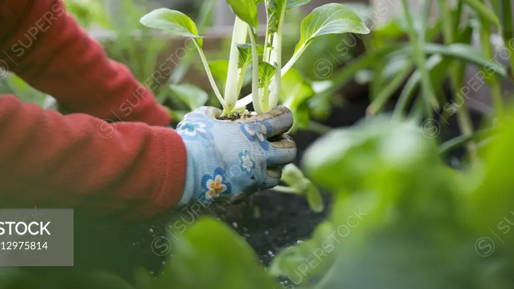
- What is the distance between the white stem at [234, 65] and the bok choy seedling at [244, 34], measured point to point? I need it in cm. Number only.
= 3.8
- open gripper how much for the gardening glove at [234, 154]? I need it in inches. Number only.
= 3.9
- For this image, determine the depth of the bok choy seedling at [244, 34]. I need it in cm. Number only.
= 77.2
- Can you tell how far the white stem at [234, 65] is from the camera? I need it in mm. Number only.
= 760
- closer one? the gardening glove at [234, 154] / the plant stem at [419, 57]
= gardening glove
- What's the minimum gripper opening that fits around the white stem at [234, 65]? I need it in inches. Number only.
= 0.5
